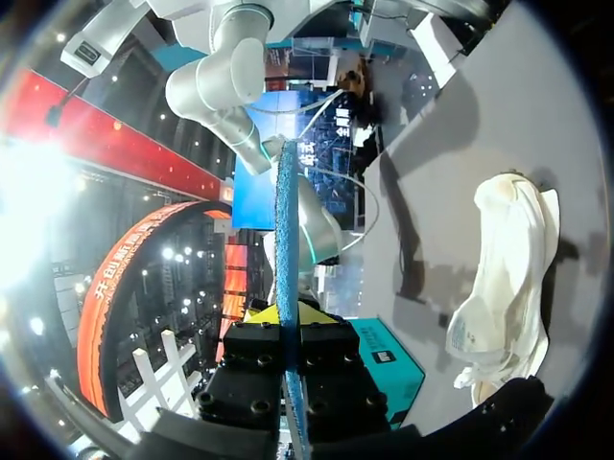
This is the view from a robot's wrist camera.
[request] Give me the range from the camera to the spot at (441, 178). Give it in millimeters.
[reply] 335 mm from the camera.
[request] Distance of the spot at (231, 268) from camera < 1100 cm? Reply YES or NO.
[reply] YES
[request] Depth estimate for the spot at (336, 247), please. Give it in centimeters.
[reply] Approximately 46.1 cm.
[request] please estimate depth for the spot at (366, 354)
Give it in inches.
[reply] 16.6 in, roughly.
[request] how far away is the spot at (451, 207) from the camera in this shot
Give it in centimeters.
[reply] That's 30.8 cm.
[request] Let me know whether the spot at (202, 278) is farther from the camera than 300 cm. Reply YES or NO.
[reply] YES
